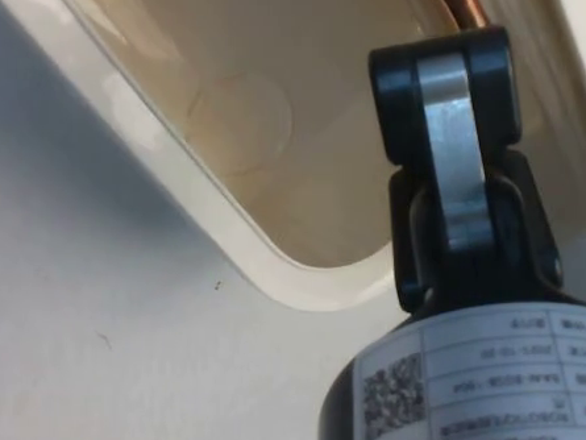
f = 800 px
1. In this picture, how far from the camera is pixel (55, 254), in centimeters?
~47.9cm
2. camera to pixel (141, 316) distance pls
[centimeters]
~51.9cm
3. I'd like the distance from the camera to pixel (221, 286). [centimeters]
~54.3cm
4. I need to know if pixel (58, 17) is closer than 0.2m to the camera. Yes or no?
no
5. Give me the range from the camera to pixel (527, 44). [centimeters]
~28.1cm
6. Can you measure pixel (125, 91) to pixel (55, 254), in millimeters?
~183mm
